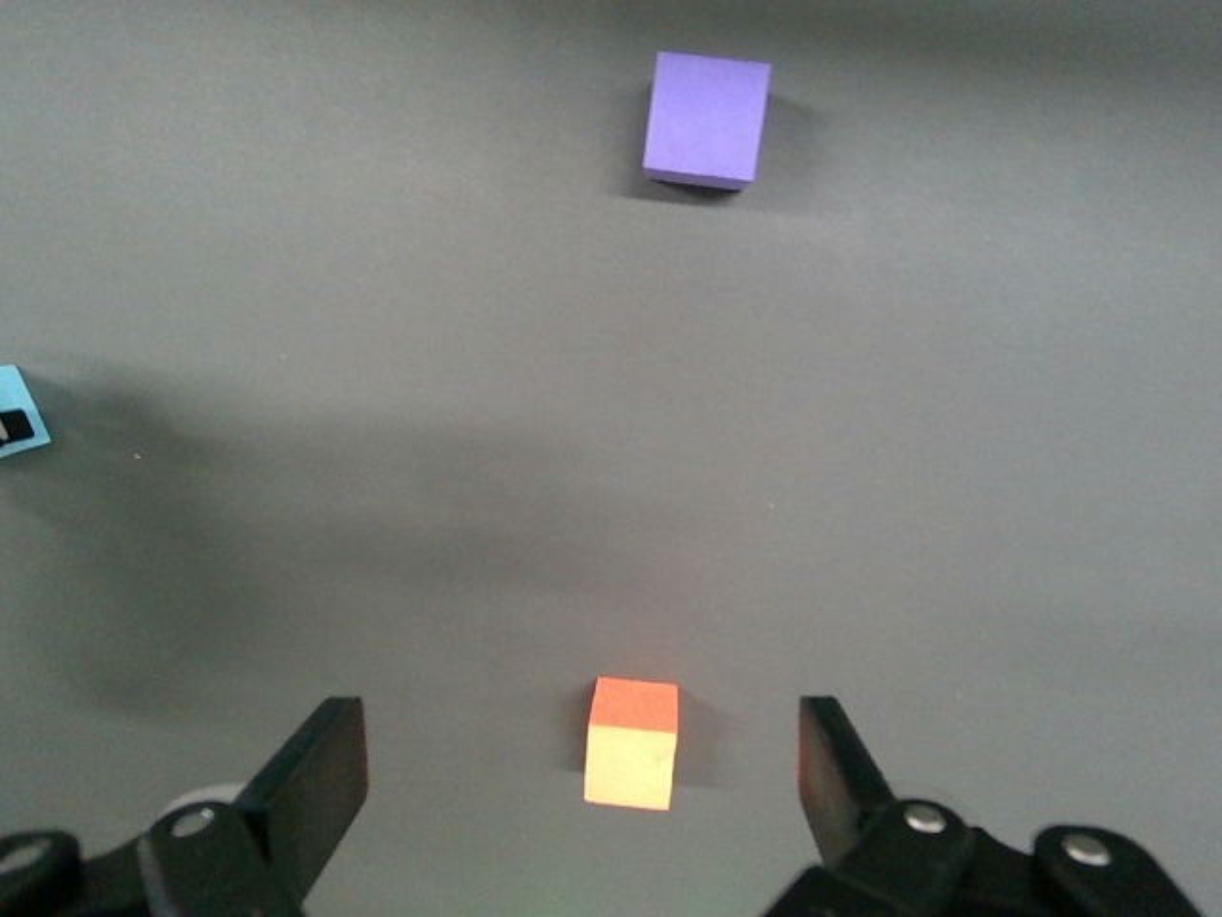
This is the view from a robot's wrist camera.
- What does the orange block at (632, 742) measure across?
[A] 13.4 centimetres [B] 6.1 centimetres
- B
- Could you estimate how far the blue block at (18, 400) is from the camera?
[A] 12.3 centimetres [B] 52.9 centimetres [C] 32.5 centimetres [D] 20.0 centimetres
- B
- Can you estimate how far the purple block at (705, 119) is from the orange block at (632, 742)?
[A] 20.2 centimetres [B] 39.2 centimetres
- B
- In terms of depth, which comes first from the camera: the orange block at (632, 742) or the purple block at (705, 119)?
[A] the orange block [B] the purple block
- B
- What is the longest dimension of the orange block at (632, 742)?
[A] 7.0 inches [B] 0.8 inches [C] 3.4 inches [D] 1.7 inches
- C
